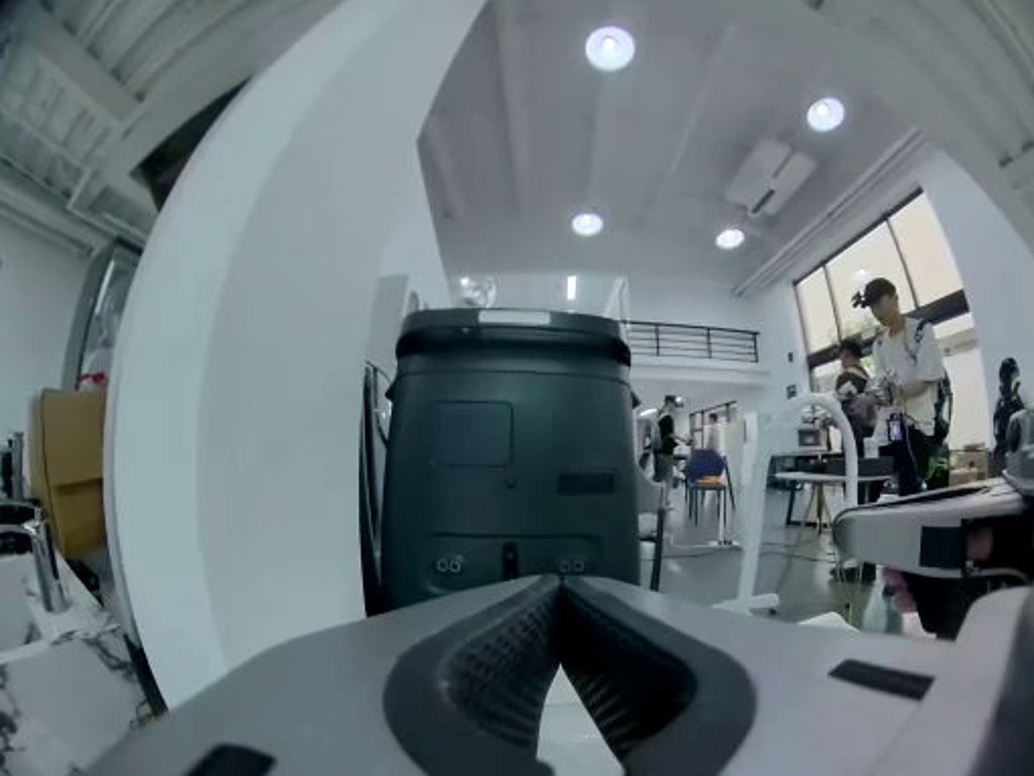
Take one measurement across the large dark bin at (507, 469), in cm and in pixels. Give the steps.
Actual size ≈ 49.0 cm
Edges: (388, 458), (631, 458)
Size in pixels = 631 - 388 = 243 px
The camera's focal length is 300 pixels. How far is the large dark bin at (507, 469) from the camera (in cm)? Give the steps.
Distance = focal length * actual size / size in pixels = 300 * 49.0 / 243 = 60.5 cm
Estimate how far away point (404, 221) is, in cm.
195.3
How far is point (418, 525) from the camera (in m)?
0.542
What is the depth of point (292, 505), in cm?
25.1
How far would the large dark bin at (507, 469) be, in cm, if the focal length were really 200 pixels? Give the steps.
Distance = focal length * actual size / size in pixels = 200 * 49.0 / 243 = 40.3 cm
